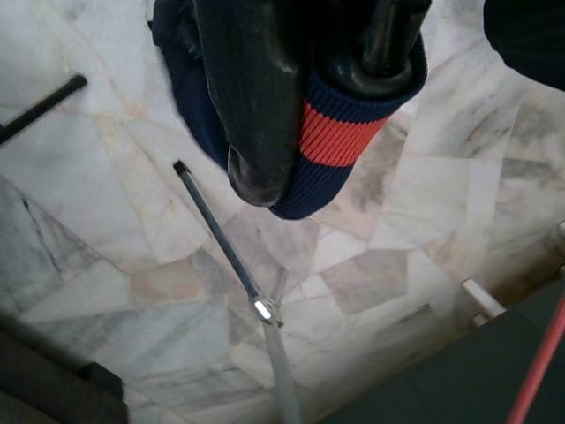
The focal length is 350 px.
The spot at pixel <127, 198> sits 812 millimeters from the camera.
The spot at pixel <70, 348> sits 964 millimeters from the camera.
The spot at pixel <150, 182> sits 806 millimeters from the camera.
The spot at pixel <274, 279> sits 1039 millimeters from the camera.
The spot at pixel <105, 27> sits 628 millimeters from the camera.
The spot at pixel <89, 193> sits 785 millimeters from the camera.
